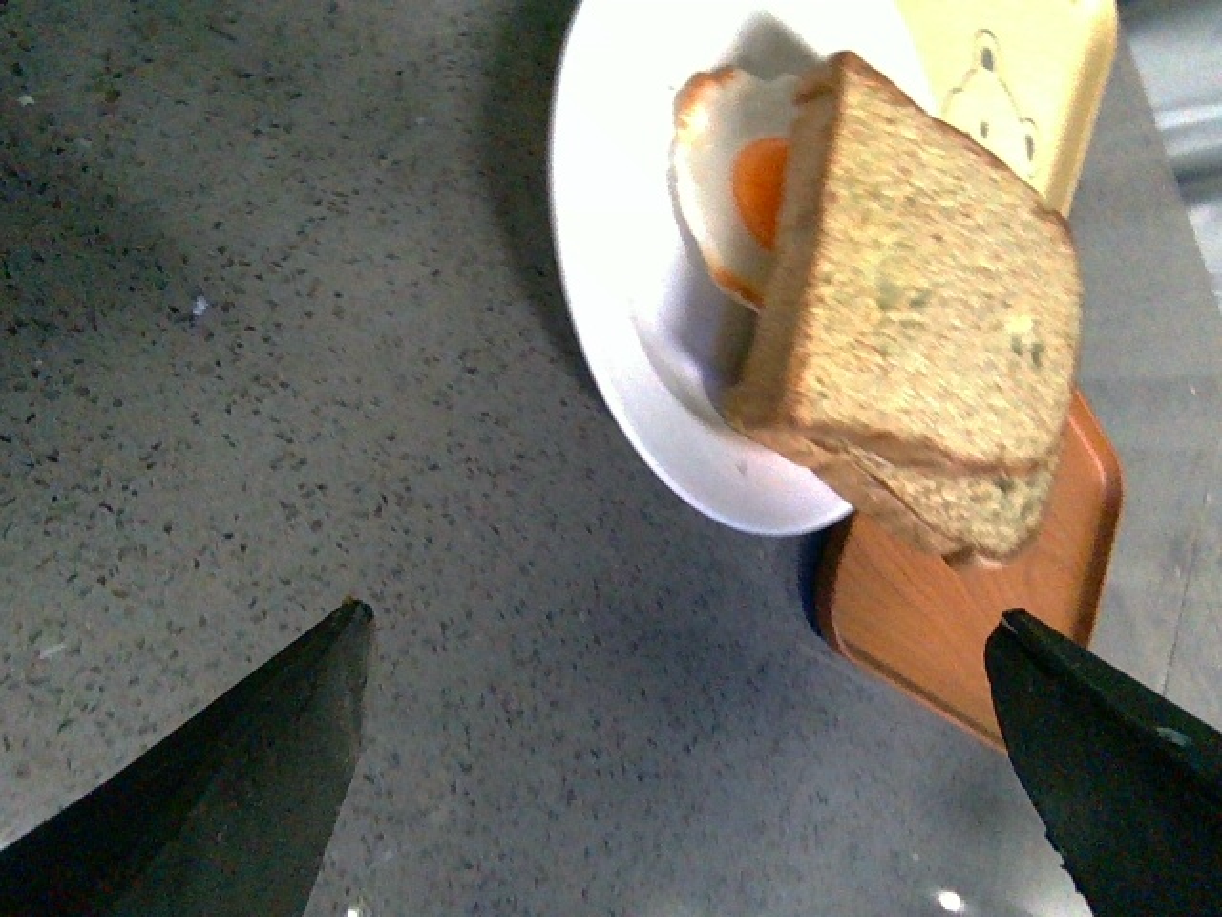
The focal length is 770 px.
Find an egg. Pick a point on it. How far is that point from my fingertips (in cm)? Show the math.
Where the fingertips would meet: at (677, 629), depth ≈ 10.2 cm
Egg: at (749, 182), depth ≈ 24.4 cm
Ahead = object depth - fingertip depth = 24.4 - 10.2 = 14.2 cm
Right of the fingertips ≈ 3.6 cm
Down from the fingertips ≈ -11.3 cm
Straight-line distance = √(ahead² + right² + down²) = √(14.2² + 3.6² + (-11.3)²) = 18.5 cm
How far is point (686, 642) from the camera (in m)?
0.265
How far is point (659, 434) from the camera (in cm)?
22.0
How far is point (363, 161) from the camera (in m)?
0.184
